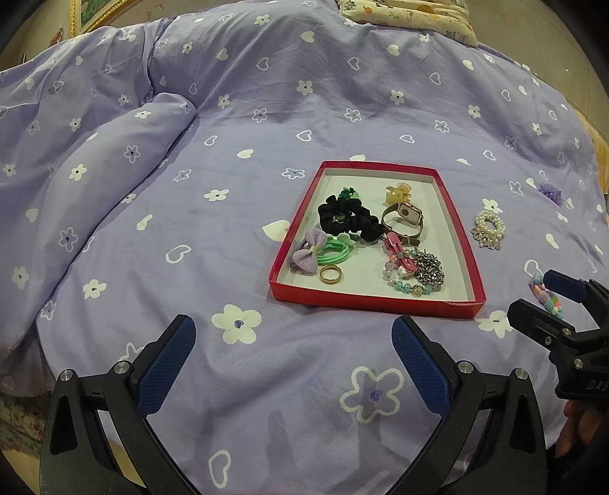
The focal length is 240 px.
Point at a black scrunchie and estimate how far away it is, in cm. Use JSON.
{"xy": [341, 215], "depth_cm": 30.5}
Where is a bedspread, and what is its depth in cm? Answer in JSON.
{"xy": [163, 169], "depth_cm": 49.4}
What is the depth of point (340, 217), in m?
0.305
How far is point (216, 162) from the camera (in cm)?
47.3
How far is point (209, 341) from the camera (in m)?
0.179
